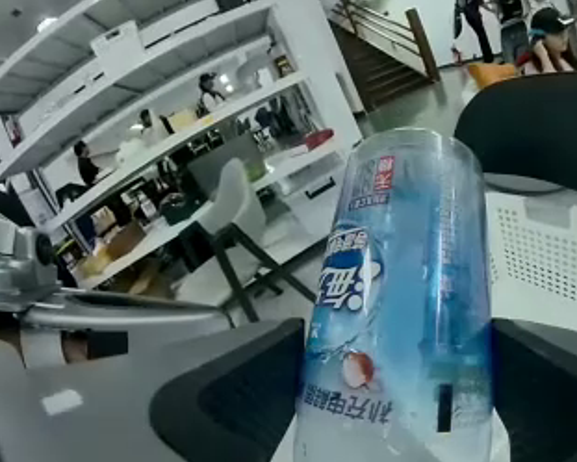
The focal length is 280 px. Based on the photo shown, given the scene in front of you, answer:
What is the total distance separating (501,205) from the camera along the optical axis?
0.37 meters

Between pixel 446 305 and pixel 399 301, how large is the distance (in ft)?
0.04

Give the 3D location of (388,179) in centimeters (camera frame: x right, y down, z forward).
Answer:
(3.3, -1.7, 9.0)

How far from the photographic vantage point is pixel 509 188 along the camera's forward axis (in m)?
1.12

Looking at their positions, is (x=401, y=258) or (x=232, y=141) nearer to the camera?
(x=401, y=258)

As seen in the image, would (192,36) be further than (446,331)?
Yes

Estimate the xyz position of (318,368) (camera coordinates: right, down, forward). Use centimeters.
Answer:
(0.7, 4.0, 8.1)

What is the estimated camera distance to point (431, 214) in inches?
3.15

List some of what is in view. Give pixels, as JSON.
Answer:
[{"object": "clear plastic bottle", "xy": [405, 310]}]

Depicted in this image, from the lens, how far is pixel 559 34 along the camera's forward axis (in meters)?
0.68

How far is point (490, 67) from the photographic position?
44.32 inches

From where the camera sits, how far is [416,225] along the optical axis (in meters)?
0.08

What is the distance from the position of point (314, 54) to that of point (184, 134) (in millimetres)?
997

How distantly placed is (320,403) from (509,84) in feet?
1.76

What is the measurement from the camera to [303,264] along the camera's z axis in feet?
6.01

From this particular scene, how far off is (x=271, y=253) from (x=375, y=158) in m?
1.73

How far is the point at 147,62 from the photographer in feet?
4.17

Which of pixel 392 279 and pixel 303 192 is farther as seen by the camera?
pixel 303 192
